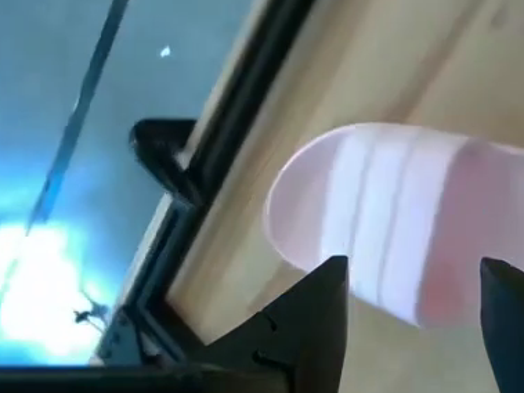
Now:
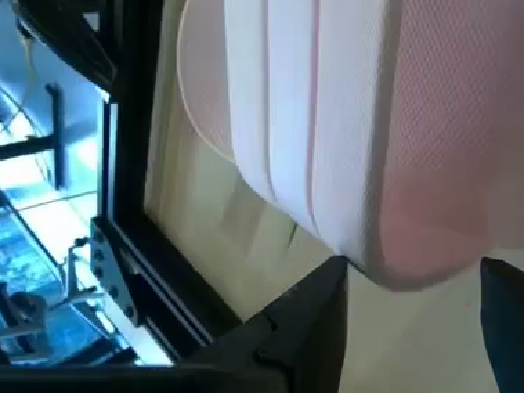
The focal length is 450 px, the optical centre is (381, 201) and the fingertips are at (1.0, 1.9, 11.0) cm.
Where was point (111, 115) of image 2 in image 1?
[179, 218]
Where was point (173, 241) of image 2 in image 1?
[193, 328]
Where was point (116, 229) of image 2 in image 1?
[145, 315]
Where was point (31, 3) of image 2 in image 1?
[143, 146]
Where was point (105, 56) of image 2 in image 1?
[190, 184]
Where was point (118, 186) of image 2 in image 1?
[158, 278]
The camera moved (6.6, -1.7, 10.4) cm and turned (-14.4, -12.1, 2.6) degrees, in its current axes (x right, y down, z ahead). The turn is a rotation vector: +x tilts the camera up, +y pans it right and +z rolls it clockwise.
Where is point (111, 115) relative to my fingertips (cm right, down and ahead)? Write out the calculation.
Same point in image 1: (179, 218)
Lens distortion: small
Without the rotation = (179, 218) rotated by (14.4, 12.1, -2.6) degrees = (281, 113)
Shift in x = 281 - 111 = 170 px
Pixels from centre = 281 - 381 = -100 px
Depth = (focal length * move right - pixels from centre * move ahead) / shift = (450 * 6.6 - (-100) * 10.4) / 170 = (2970 - (-1040)) / 170 = 4010 / 170 = 23.6 cm
Right of the camera: about -14.3 cm
Down from the camera: about -4.6 cm
Offset = (right, down, depth) - fingertips = (-14.3, -4.6, 23.6) - (1.0, 1.9, 11.0) = (-15.3, -6.5, 12.6) cm
Would closing now pinch that exact spot? no
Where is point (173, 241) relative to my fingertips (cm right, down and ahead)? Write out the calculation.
Same point in image 1: (193, 328)
Lens distortion: small
Without the rotation = (193, 328) rotated by (14.4, 12.1, -2.6) degrees = (305, 213)
Shift in x = 305 - 173 = 132 px
Pixels from centre = 305 - 381 = -76 px
Depth = (focal length * move right - pixels from centre * move ahead) / shift = (450 * 6.6 - (-76) * 10.4) / 132 = (2970 - (-790.4)) / 132 = 3760.4 / 132 = 28.5 cm
Right of the camera = (x - centre x) * depth / focal length = (173 - 381) * 28.5 / 450 = -13.2 cm
Down from the camera = (y - centre y) * depth / focal length = (241 - 201) * 28.5 / 450 = 2.5 cm
Offset = (right, down, depth) - fingertips = (-13.2, 2.5, 28.5) - (1.0, 1.9, 11.0) = (-14.2, 0.6, 17.5) cm
Would closing now pinch that exact spot? no
